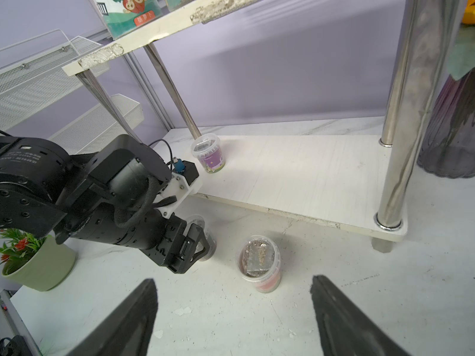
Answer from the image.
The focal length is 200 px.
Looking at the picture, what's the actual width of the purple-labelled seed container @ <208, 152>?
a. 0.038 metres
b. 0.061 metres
b
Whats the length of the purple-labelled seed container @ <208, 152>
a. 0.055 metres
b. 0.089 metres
b
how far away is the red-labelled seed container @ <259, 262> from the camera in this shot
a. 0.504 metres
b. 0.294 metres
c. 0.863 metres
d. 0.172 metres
b
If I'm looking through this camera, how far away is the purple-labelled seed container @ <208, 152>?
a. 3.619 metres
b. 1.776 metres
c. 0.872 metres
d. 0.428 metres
d
